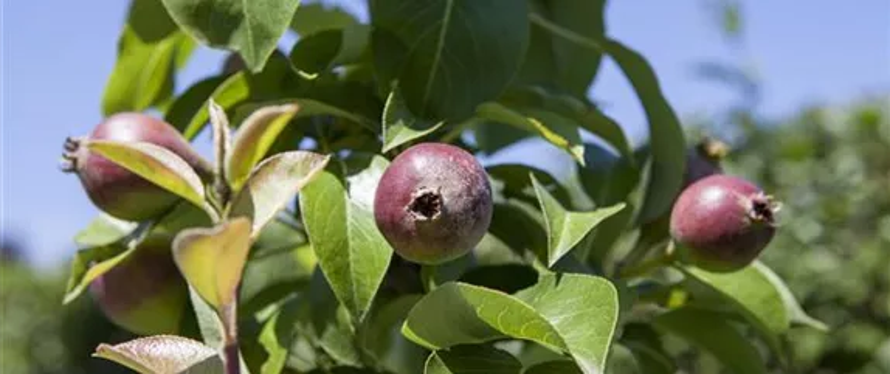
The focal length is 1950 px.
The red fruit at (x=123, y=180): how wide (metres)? 0.031 m
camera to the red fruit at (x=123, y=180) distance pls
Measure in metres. 0.564 m
